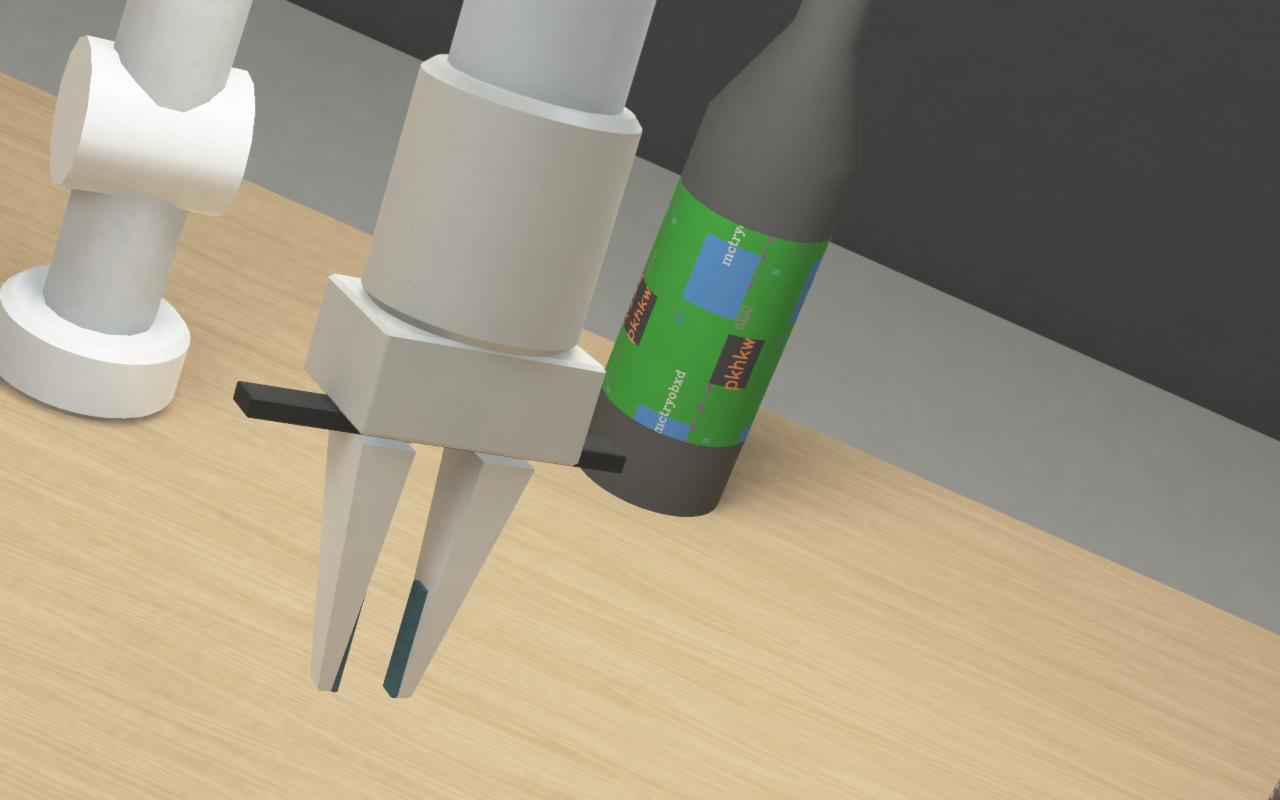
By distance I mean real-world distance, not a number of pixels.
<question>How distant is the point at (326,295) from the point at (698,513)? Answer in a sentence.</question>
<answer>The distance of the point at (698,513) from the point at (326,295) is about 0.52 m.</answer>
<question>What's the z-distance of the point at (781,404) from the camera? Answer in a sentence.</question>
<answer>The camera sees the point at (781,404) at a depth of 3.15 m.</answer>
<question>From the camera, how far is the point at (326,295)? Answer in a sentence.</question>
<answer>The range from the camera to the point at (326,295) is 0.69 m.</answer>
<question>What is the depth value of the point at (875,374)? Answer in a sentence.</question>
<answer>Looking through the camera, the point at (875,374) is about 3.36 m away.</answer>
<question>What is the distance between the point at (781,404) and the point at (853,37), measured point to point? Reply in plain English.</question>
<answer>Straight-line distance, the point at (781,404) to the point at (853,37): 2.06 m.</answer>
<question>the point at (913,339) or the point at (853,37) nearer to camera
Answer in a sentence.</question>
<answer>Between the point at (853,37) and the point at (913,339), the nearer to the camera turns out to be the point at (853,37).</answer>
